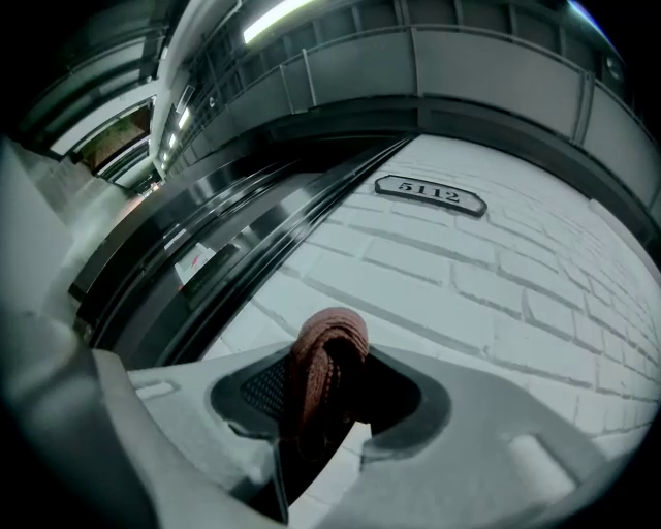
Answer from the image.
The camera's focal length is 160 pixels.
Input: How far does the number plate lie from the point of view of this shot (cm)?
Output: Approximately 30.9 cm.
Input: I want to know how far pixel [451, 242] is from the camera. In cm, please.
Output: Approximately 21.7 cm.
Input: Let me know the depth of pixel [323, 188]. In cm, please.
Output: Approximately 31.4 cm.
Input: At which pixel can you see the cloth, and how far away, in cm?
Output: [325, 363], 8.0 cm
